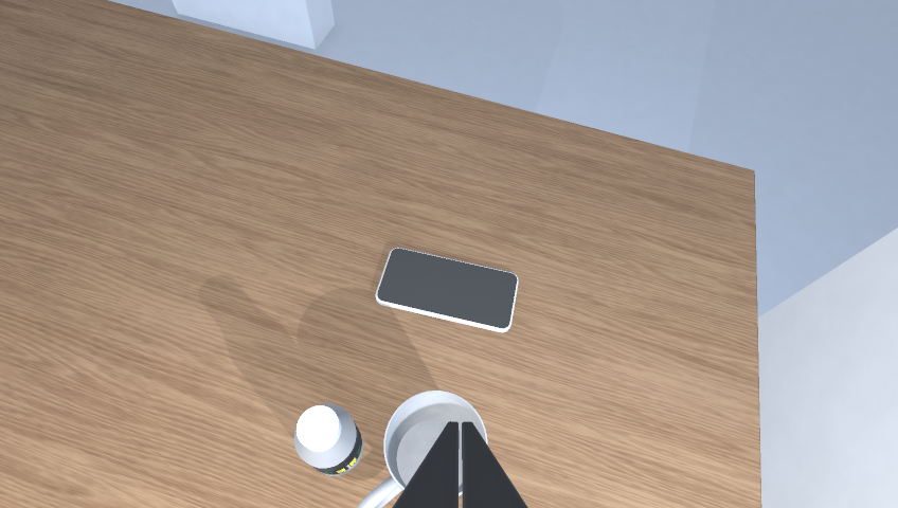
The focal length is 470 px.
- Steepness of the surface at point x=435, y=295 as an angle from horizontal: 0°
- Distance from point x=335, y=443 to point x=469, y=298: 8.0 inches
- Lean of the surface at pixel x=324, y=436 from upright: 90°
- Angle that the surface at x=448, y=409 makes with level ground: 86°
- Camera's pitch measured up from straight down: 31°
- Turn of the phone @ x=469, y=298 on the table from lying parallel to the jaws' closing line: 12°
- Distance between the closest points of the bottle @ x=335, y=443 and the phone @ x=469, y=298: 4.7 inches
